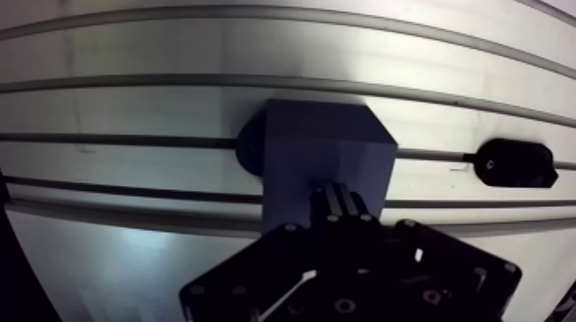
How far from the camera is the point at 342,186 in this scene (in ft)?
0.562

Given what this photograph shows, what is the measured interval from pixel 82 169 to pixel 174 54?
13.8cm

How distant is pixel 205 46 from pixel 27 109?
0.178 meters

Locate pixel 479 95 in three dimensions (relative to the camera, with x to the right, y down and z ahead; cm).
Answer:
(16.8, -5.7, 22.9)

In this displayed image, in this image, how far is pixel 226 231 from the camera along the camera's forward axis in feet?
0.922

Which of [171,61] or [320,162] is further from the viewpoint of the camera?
[171,61]

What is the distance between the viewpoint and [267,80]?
0.758 feet

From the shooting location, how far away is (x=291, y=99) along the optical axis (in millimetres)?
233

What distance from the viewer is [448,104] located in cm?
23.5

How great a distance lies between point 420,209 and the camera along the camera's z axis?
28.3cm

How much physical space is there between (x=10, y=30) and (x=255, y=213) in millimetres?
281

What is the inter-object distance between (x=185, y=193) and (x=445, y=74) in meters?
0.235

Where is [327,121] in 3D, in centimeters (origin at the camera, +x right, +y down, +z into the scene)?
(3.2, -2.7, 20.0)

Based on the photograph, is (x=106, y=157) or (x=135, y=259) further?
(x=135, y=259)

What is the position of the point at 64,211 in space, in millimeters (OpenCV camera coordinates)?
(-210, 48, 277)

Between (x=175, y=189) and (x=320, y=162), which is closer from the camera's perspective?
(x=320, y=162)

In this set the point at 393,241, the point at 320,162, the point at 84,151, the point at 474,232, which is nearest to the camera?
the point at 393,241

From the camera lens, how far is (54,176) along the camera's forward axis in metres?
0.264

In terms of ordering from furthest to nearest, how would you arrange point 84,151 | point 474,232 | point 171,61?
point 474,232, point 84,151, point 171,61

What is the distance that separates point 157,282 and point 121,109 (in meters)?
0.183

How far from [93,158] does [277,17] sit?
192 mm

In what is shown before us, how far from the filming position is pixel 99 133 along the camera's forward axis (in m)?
0.245

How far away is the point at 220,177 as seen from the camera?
0.866 feet
